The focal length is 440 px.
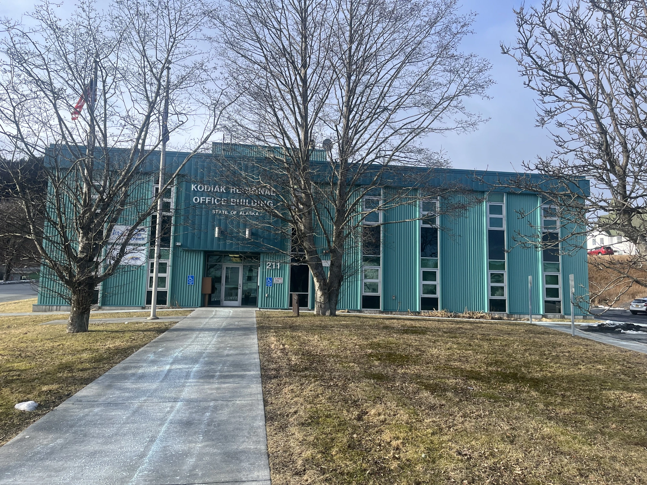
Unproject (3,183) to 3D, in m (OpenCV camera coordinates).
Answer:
(-6.75, -1.24, 9.28)

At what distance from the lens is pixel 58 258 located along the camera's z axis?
1088 centimetres

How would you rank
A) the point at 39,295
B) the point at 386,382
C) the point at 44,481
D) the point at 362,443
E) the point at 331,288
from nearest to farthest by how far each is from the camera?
the point at 44,481, the point at 362,443, the point at 386,382, the point at 331,288, the point at 39,295

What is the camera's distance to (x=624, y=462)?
12.0ft

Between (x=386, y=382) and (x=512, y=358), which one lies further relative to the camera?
(x=512, y=358)

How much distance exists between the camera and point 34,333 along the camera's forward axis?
1070cm

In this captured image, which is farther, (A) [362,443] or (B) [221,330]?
(B) [221,330]

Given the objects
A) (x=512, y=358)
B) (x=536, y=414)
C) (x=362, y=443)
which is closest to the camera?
(x=362, y=443)

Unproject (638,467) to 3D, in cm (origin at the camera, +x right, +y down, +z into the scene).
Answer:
(257, 183, 359)

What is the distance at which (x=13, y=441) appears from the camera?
4.19 meters

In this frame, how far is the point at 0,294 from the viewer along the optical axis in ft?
120

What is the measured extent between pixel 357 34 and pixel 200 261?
503 inches

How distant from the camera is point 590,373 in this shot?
7059mm

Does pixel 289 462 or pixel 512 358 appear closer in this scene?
pixel 289 462

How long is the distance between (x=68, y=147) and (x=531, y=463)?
10.7 meters

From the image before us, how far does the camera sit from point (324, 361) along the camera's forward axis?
24.3 feet

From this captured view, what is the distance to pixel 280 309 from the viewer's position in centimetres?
2145

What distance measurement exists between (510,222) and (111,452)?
74.3 ft

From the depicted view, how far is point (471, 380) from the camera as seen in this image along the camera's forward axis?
6391mm

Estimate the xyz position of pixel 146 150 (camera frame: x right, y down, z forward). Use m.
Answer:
(-5.23, -2.71, 13.03)

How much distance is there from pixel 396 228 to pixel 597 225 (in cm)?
1711

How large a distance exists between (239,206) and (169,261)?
530 cm

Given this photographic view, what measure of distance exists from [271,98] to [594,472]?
506 inches
